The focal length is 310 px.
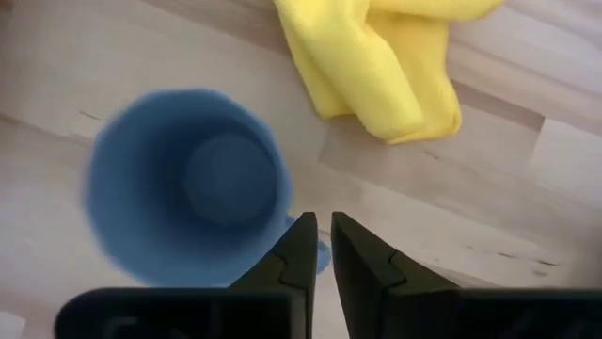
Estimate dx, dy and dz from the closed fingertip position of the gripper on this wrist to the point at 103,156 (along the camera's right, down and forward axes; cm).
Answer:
(-9.5, -2.5, 2.1)

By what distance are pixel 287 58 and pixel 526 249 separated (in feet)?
0.765

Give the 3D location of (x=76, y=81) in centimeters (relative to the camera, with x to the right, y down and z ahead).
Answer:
(-16.2, -6.6, 22.0)

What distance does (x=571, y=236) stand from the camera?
0.233 meters

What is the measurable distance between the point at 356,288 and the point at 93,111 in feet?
0.756

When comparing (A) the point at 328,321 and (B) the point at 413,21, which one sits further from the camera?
(A) the point at 328,321

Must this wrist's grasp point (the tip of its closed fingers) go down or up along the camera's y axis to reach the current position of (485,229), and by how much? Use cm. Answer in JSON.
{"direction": "down", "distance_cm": 2.5}

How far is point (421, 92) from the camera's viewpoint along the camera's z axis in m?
0.212

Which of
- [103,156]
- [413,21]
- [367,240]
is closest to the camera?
[367,240]

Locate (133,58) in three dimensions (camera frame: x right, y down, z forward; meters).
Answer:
(-0.121, -0.082, 0.220)

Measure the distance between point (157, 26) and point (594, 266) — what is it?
37.8cm

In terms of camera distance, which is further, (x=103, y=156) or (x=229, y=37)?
(x=229, y=37)

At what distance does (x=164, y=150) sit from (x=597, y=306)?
0.610ft

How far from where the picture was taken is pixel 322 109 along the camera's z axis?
0.212 meters

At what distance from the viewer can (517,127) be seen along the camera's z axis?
229 millimetres

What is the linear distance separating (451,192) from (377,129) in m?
0.095

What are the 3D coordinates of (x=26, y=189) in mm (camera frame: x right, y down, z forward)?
(-201, 13, 223)

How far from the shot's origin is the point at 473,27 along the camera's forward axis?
225mm

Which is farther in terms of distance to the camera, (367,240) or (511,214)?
(511,214)

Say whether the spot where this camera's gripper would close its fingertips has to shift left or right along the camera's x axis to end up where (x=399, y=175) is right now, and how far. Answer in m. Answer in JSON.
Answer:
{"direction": "right", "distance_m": 0.065}

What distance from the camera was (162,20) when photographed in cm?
21.9

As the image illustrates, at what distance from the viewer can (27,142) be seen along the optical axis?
0.221m

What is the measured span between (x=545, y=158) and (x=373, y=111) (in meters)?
0.157

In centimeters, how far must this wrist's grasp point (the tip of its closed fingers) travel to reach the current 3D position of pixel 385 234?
13.5

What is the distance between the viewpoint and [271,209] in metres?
0.224

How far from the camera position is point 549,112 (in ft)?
0.751

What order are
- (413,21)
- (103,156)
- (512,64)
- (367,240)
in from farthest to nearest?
1. (512,64)
2. (413,21)
3. (103,156)
4. (367,240)
